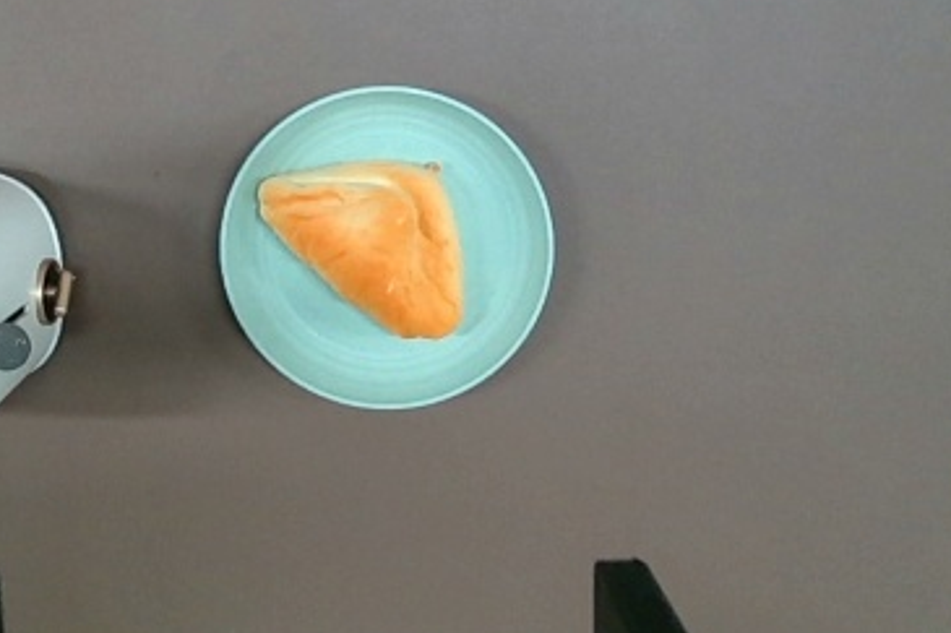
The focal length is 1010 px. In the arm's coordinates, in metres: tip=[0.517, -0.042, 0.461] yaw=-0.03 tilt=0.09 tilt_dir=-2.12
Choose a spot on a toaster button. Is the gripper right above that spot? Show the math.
Toaster button: at (1, 345)
Going straight down, the gripper lands at: (390, 144)
Gap right in the image ≈ -0.191 m
Gap up in the image ≈ -0.077 m
Image right, in the arm's axes = (cos(yaw), sin(yaw)) = (cos(-0.03), sin(-0.03)) = (1.000, -0.030)
Image up, in the arm's axes = (-sin(yaw), cos(yaw)) = (0.030, 1.000)
Move = gap right * image right + gap up * image up = -0.191 * (1.000, -0.030) + (-0.077) * (0.030, 1.000) = (-0.193, -0.071) m
Goal = tip + move = (0.517, -0.042) + (-0.193, -0.071) = (0.324, -0.113) m
Distance to move = sqrt((-0.193)^2 + (-0.071)^2) = 0.206 m
Lined up (within 0.02 m)? 0.206 >= 0.02, so no
